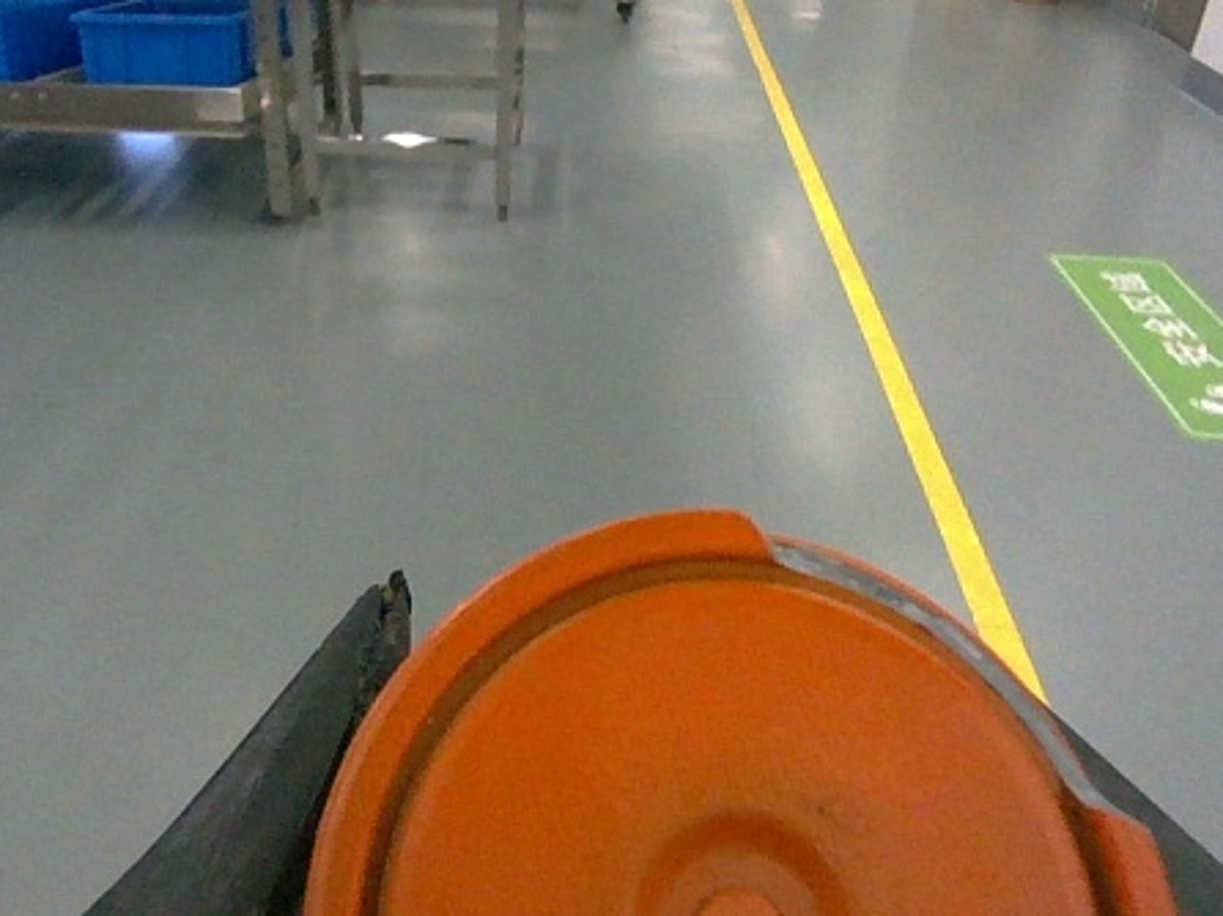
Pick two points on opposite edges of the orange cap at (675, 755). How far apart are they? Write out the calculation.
Real size ≈ 4.4 cm
Edge pixels: (346, 755), (1076, 755)
Size in the image = 1076 - 346 = 730 px
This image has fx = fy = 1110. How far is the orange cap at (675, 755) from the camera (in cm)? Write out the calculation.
Distance from the camera = focal length * real size / size in the image = 1110 * 4.4 / 730 = 6.7 cm
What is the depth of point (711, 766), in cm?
6.5
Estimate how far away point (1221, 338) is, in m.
2.275
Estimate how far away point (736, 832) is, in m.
0.064
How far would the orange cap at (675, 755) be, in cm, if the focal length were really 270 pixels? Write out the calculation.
Distance from the camera = focal length * real size / size in the image = 270 * 4.4 / 730 = 1.6 cm
